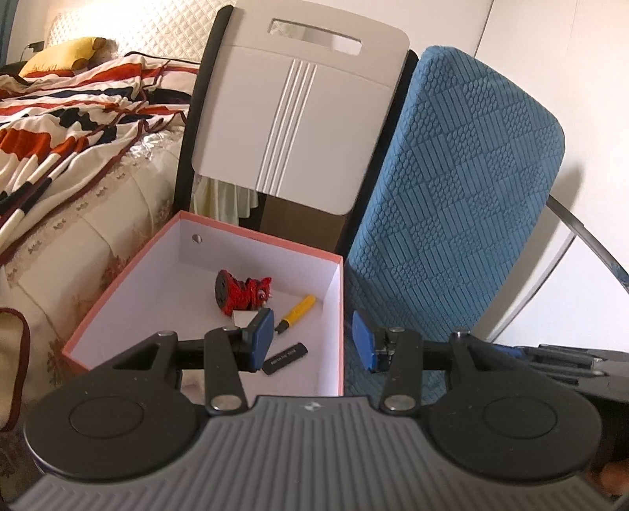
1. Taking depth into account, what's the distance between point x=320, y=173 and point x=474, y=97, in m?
Approximately 0.292 m
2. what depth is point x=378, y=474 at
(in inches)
Approximately 1.6 in
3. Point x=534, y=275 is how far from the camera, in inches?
Approximately 21.9 in
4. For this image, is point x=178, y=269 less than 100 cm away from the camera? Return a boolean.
True
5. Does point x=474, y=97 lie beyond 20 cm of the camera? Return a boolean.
True
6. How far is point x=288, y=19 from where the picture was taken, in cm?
Approximately 36.9 cm
